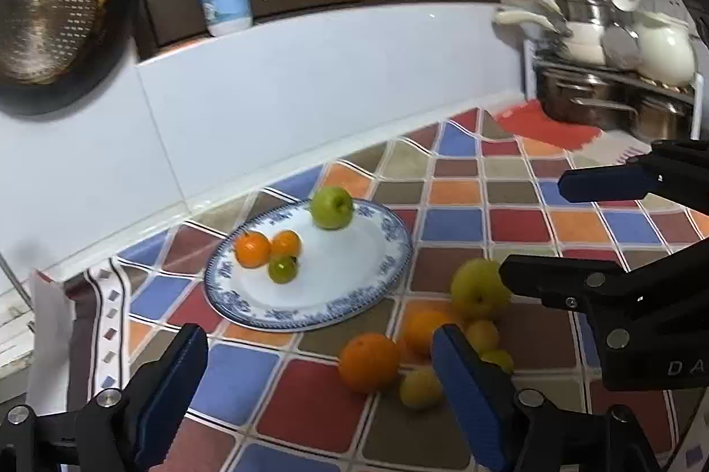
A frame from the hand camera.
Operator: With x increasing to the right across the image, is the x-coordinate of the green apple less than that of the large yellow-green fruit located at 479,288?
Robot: yes
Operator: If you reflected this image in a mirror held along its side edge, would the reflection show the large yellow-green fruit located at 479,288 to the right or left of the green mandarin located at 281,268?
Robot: left
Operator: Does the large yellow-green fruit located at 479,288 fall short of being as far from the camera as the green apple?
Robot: yes
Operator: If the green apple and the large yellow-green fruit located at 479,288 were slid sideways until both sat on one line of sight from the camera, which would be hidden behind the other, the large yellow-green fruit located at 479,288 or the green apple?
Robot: the green apple
